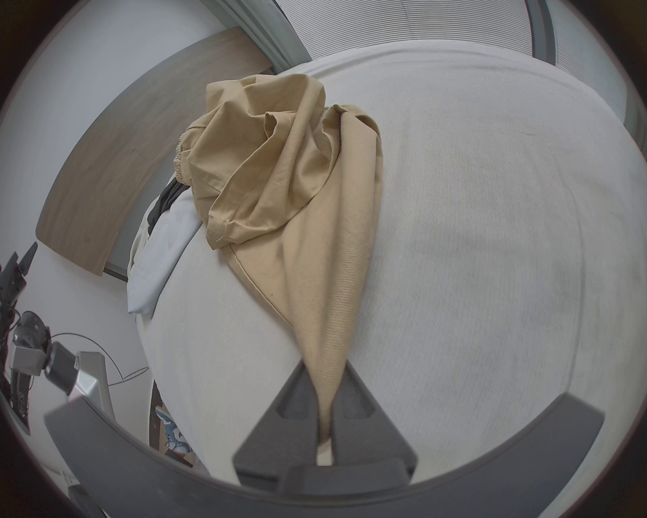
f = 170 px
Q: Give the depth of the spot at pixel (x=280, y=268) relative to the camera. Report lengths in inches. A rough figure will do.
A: 5 inches
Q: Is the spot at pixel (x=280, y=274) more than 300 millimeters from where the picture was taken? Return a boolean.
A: False
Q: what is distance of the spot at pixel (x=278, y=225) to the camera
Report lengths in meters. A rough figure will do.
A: 0.13 meters
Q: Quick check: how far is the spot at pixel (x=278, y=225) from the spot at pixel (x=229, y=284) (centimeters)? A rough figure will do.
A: 8 centimeters
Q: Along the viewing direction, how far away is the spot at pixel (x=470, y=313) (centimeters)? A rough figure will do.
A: 8 centimeters
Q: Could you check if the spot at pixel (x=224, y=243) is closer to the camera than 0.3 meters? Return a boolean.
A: True
